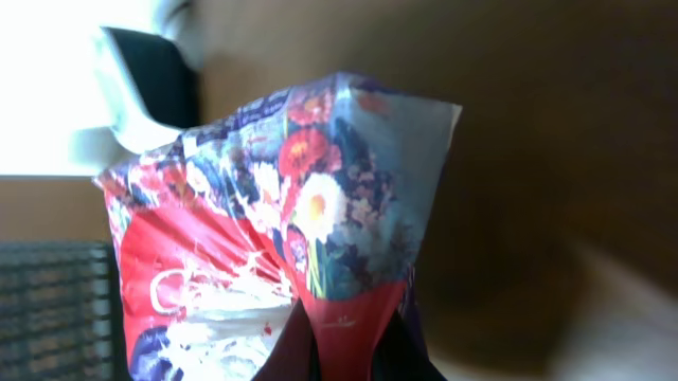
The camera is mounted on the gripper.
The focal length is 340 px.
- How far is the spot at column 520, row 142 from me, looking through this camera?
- About 121mm from the camera.
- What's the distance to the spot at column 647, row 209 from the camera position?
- About 96mm.
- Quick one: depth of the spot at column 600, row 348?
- Around 104mm.
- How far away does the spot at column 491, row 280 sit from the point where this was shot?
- Approximately 130mm.
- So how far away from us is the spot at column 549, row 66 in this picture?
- Approximately 113mm.
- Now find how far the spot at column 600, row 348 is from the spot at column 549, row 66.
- Just about 91mm.
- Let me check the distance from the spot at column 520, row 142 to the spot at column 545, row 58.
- Best guess: 28mm.
